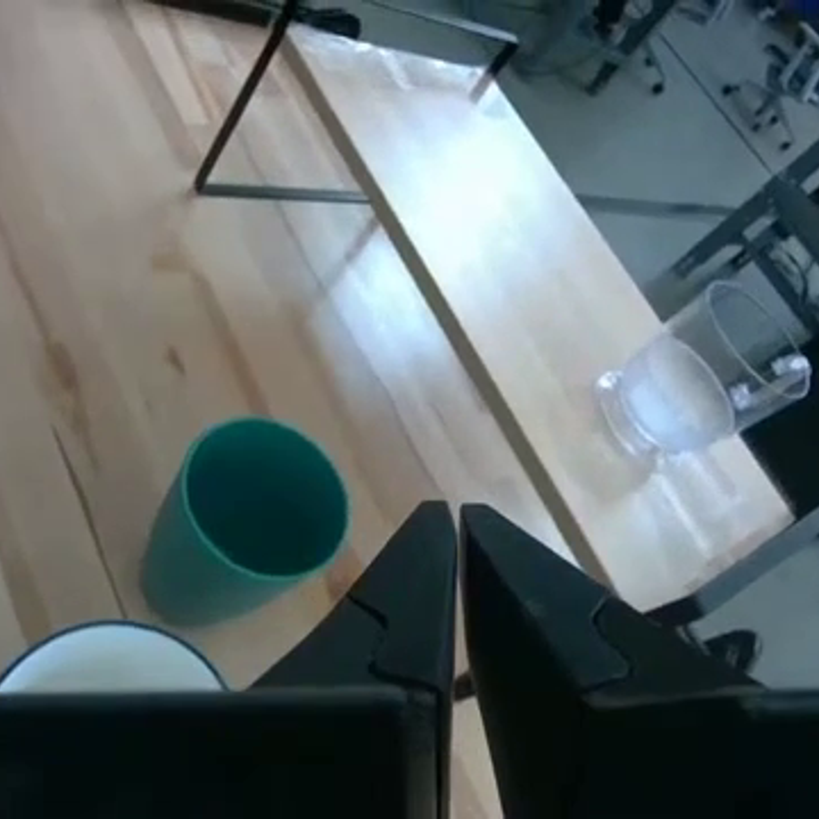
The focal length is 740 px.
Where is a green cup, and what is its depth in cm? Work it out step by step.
Pixel: (249, 533)
Edge pixels: (144, 573), (328, 460)
Apparent span = √((328 − 144)² + (573 − 460)²) = 216 px
True span ≈ 10.3 cm
Distance = focal length × true span ÷ apparent span = 740 × 10.3 ÷ 216 = 35.3 cm
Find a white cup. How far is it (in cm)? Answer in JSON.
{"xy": [105, 658], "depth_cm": 24.8}
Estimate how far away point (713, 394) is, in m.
0.38
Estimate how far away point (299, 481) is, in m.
0.36
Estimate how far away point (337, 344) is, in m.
0.55
